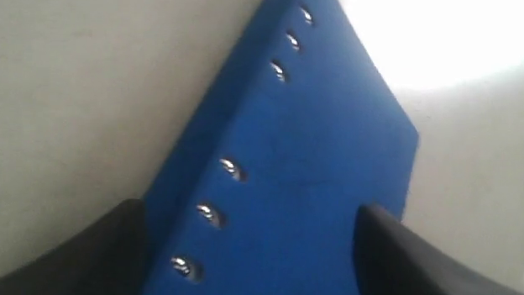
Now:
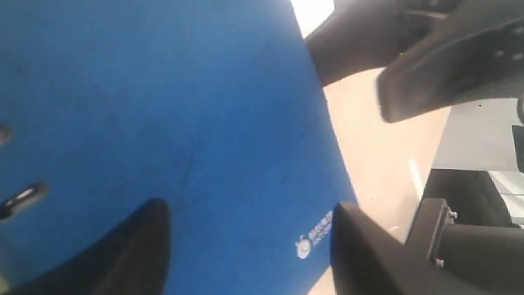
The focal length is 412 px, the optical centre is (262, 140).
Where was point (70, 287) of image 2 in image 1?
on the gripper
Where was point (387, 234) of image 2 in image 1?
on the gripper
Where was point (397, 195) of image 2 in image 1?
out of view
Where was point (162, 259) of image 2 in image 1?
on the gripper
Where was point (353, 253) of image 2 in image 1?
on the gripper
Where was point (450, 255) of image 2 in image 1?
out of view
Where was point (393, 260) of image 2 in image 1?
on the gripper
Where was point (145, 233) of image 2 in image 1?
on the gripper
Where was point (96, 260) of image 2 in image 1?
on the gripper
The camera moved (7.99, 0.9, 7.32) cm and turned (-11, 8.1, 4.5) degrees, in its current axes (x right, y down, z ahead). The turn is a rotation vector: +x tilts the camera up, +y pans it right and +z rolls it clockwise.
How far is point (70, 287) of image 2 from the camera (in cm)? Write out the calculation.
Match in image 1: it moves with the camera, so can't triangulate
Depth ≈ 7.0 cm
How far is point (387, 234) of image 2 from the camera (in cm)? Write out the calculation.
Match in image 1: it moves with the camera, so can't triangulate
Depth ≈ 10.1 cm
